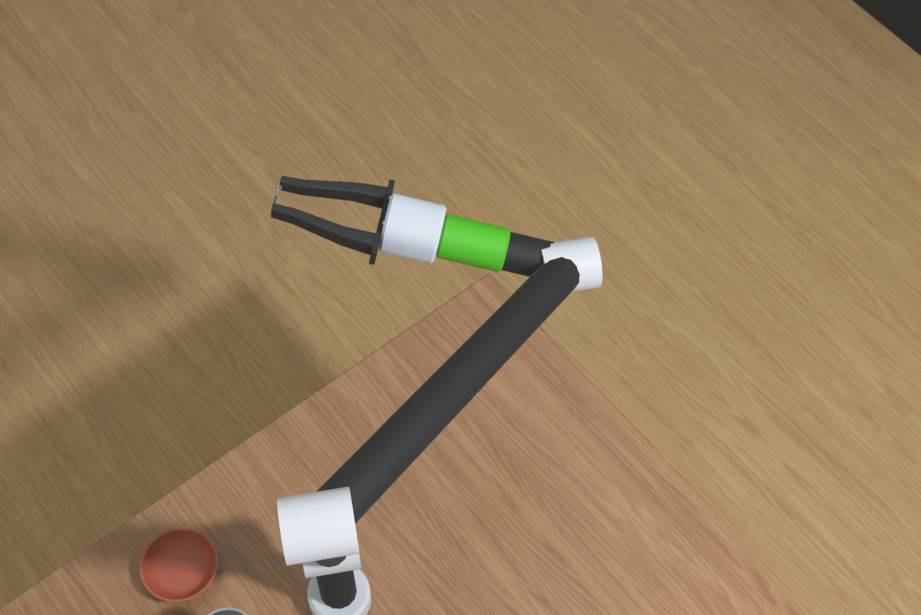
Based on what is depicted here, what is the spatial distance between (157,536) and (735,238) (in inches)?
59.32

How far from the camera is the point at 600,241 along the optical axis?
2817 millimetres

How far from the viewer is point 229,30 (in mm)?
3083

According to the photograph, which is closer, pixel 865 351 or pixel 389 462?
pixel 389 462

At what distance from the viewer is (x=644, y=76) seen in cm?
302.9

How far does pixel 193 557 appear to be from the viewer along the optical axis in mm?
1697

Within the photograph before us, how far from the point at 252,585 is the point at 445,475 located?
26.8 cm

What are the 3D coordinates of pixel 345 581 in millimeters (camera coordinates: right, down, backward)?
(-127, 303, -1569)

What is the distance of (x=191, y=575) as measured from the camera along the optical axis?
5.529 feet

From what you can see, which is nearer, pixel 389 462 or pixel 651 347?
pixel 389 462

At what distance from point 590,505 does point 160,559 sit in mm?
522

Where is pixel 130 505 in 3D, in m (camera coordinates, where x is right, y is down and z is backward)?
(-0.587, 0.353, -2.527)

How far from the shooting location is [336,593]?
158.9cm

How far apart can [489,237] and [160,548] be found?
0.56 meters

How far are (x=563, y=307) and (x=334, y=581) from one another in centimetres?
126.9

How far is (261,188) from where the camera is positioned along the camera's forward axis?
287.5 centimetres

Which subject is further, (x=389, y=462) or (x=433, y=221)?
(x=433, y=221)

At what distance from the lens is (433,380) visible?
4.310 ft

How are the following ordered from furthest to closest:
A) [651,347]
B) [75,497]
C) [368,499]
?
1. [651,347]
2. [75,497]
3. [368,499]

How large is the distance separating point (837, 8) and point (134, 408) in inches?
68.48

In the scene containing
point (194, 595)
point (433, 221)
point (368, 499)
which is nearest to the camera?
point (368, 499)

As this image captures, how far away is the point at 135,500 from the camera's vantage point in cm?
253.2

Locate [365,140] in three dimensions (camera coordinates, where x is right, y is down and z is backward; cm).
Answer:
(-19.6, -34.5, -293.7)
